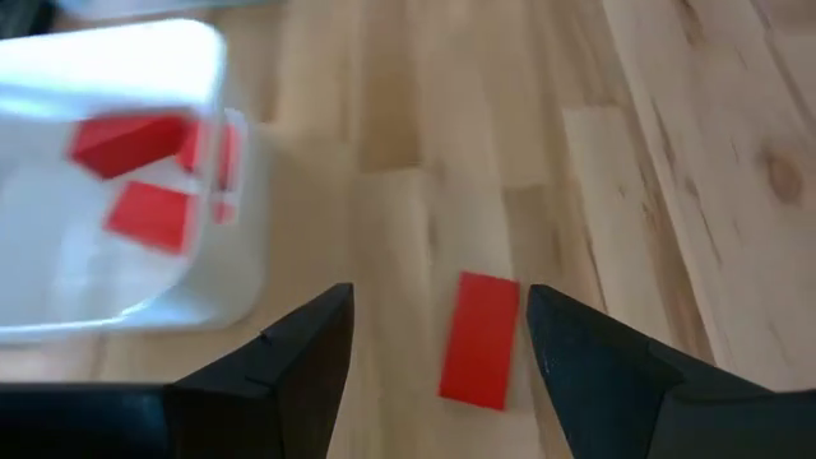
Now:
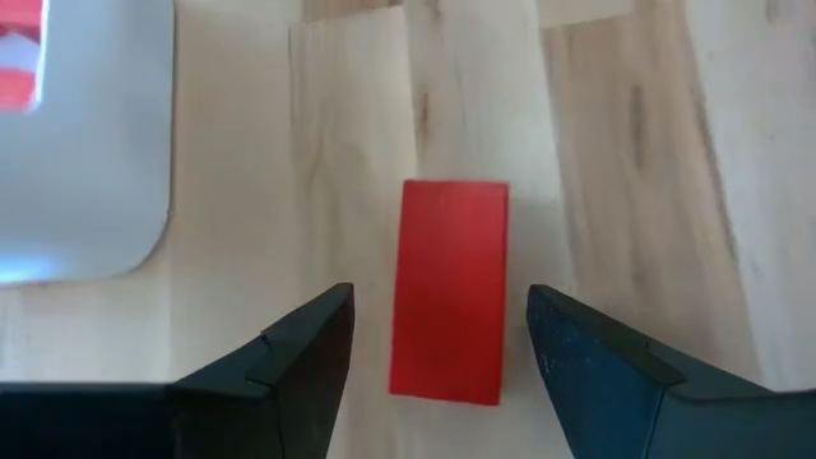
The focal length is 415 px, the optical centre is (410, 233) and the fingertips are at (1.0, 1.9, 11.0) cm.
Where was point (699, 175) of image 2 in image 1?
[591, 284]
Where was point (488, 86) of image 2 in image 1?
[472, 221]
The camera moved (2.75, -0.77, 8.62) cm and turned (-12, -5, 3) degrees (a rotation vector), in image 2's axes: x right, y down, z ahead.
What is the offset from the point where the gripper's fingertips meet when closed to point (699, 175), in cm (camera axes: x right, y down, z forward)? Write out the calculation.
In image 1: (591, 284)
Lens distortion: small
Corrected for the turn = (591, 284) rotated by (12, 5, -3) degrees = (636, 186)
Shift in x = 636 - 699 = -63 px
Pixels from centre = 636 - 410 = 226 px
Depth = (focal length * move right - pixels from centre * move ahead) / shift = (415 * 2.75 - 226 * 8.62) / (-63) = (1141.25 - 1948.12) / (-63) = -806.87 / (-63) = 12.8 cm
Right of the camera = (x - centre x) * depth / focal length = (699 - 410) * 12.8 / 415 = 8.9 cm
Down from the camera = (y - centre y) * depth / focal length = (175 - 233) * 12.8 / 415 = -1.8 cm
From the fingertips = (right, down, depth) - fingertips = (8.9, -1.8, 12.8) - (1.0, 1.9, 11.0) = (7.9, -3.7, 1.8) cm
Between the fingers? no
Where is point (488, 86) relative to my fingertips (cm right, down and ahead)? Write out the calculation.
In image 1: (472, 221)
Lens distortion: small
Corrected for the turn = (472, 221) rotated by (12, 5, -3) degrees = (509, 127)
Shift in y = 127 - 86 = 41 px
Pixels from centre = 127 - 233 = -106 px
Depth = (focal length * move down - pixels from centre * move ahead) / shift = (415 * (-0.77) - (-106) * 8.62) / 41 = (-319.55 - (-913.72)) / 41 = 594.17 / 41 = 14.5 cm
Right of the camera = (x - centre x) * depth / focal length = (488 - 410) * 14.5 / 415 = 2.7 cm
Down from the camera = (y - centre y) * depth / focal length = (86 - 233) * 14.5 / 415 = -5.1 cm
From the fingertips = (right, down, depth) - fingertips = (2.7, -5.1, 14.5) - (1.0, 1.9, 11.0) = (1.7, -7.0, 3.5) cm
Between the fingers? no
